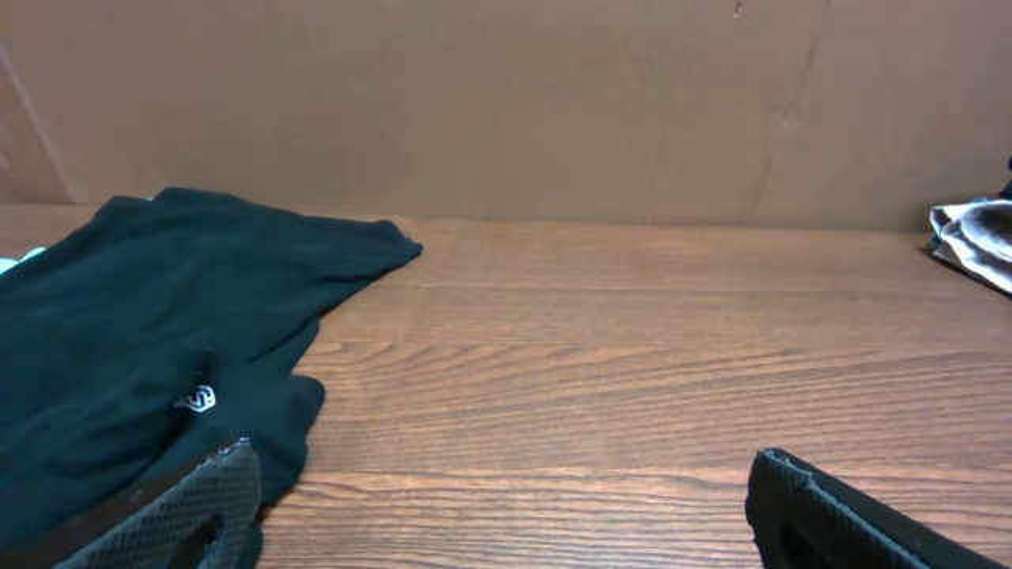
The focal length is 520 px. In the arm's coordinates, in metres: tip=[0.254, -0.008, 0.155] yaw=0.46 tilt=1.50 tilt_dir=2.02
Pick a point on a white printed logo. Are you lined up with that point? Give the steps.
White printed logo: pixel (198, 402)
Going straight down, the gripper lands: below the picture
Error right in the picture ~ -0.173 m
Error up in the picture ~ 0.164 m
Picture right, in the arm's axes = (cos(yaw), sin(yaw)) = (cos(0.46), sin(0.46)) = (0.896, 0.444)
Picture up, in the arm's axes = (-sin(yaw), cos(yaw)) = (-0.444, 0.896)
Move = error right * picture right + error up * picture up = -0.173 * (0.896, 0.444) + 0.164 * (-0.444, 0.896) = (-0.228, 0.070) m
Goal = tip + move = (0.254, -0.008) + (-0.228, 0.070) = (0.026, 0.062) m
Length of the move = sqrt((-0.228)**2 + 0.070**2) = 0.239 m
Lined up (within 0.02 m)? 0.239 >= 0.02, so no
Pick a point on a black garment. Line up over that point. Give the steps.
Black garment: pixel (169, 302)
Going straight down, the gripper lands: below the picture
Error right in the picture ~ -0.249 m
Error up in the picture ~ 0.267 m
Picture right, in the arm's axes = (cos(yaw), sin(yaw)) = (cos(0.46), sin(0.46)) = (0.896, 0.444)
Picture up, in the arm's axes = (-sin(yaw), cos(yaw)) = (-0.444, 0.896)
Move = error right * picture right + error up * picture up = -0.249 * (0.896, 0.444) + 0.267 * (-0.444, 0.896) = (-0.342, 0.129) m
Goal = tip + move = (0.254, -0.008) + (-0.342, 0.129) = (-0.088, 0.121) m
Length of the move = sqrt((-0.342)**2 + 0.129**2) = 0.366 m
Lined up already (within 0.02 m)? 0.366 >= 0.02, so no
